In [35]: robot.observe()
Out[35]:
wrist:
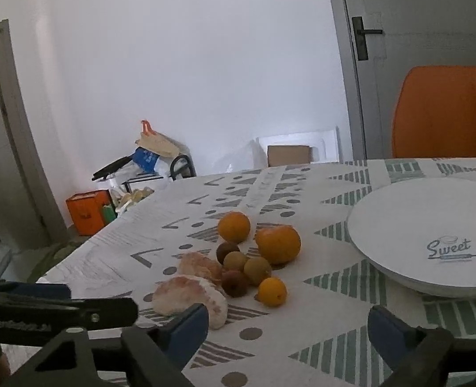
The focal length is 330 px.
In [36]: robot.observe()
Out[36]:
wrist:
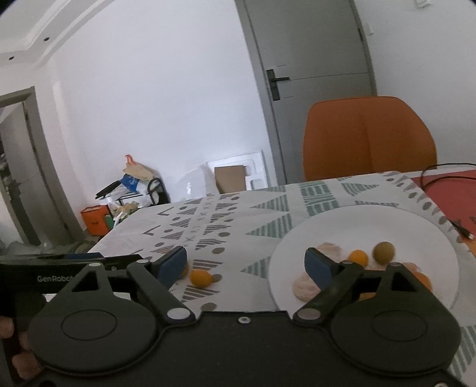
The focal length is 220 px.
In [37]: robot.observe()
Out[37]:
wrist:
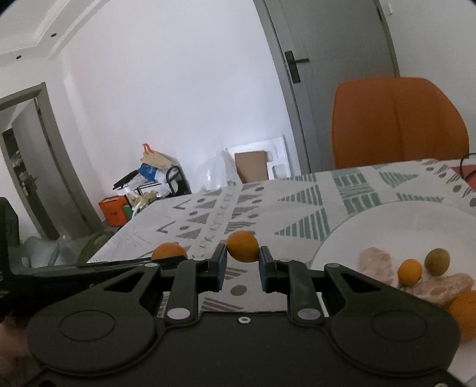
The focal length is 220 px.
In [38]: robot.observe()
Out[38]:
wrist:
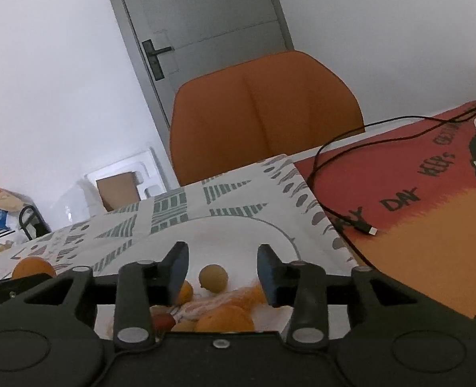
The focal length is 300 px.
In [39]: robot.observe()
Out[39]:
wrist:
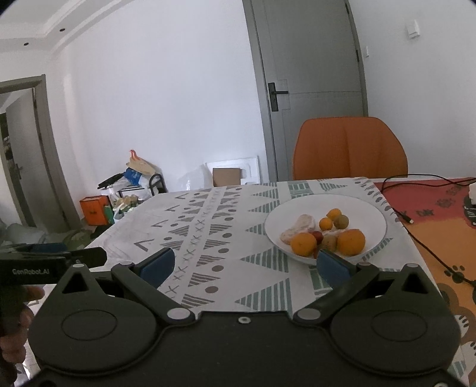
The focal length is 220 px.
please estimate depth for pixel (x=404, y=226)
It's 306 mm away.

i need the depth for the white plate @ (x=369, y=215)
The white plate @ (x=369, y=215) sits about 341 mm away.

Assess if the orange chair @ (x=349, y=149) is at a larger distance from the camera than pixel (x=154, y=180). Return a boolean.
false

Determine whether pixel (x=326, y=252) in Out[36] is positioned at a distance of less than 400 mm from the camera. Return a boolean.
true

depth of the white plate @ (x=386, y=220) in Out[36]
It's about 236 mm away.

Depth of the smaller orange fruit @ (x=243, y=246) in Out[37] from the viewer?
That's 137 mm.

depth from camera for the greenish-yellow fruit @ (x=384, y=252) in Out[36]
It's about 197 mm away.

